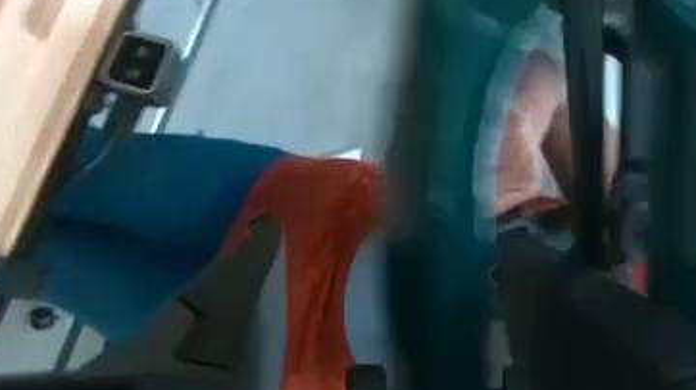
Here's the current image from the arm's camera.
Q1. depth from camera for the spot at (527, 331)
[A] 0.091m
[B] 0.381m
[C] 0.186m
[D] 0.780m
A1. [A] 0.091m

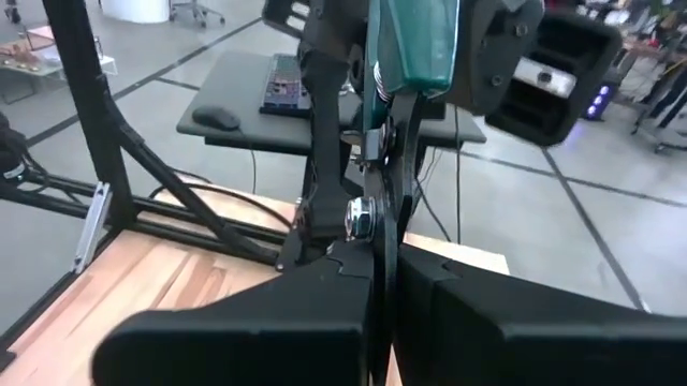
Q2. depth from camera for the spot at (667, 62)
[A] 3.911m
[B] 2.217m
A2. [A] 3.911m

